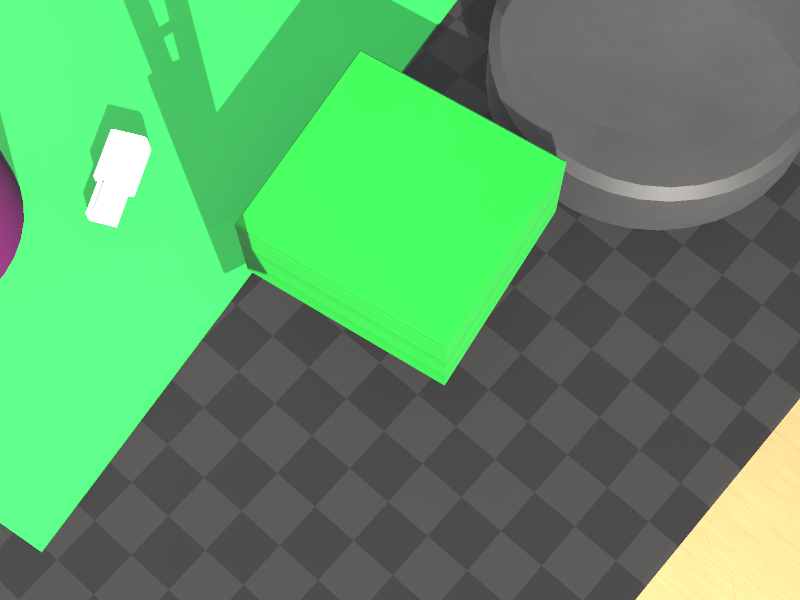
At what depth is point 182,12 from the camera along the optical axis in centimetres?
60.4

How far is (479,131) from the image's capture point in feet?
1.744

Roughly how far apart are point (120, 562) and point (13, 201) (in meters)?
0.145

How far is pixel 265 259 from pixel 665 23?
17.4cm

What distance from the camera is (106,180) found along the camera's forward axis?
564 mm

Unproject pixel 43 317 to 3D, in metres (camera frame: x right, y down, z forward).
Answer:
(-0.137, 0.007, 0.557)

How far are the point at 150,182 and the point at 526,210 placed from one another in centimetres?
15.6

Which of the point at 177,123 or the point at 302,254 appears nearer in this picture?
the point at 302,254

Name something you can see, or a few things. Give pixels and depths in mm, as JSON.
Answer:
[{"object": "plug", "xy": [117, 175], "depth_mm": 564}]

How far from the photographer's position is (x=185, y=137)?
1.914 feet

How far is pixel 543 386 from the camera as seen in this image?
1.794 ft

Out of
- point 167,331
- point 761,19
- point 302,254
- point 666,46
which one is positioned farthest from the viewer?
point 167,331

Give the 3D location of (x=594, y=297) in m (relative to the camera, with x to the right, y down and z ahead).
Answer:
(0.075, -0.001, 0.559)

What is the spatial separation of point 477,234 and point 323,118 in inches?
2.88

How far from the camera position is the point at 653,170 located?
539mm

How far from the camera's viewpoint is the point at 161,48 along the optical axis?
1.962 ft

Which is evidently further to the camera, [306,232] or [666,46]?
[306,232]

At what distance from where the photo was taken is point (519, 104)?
0.550 meters
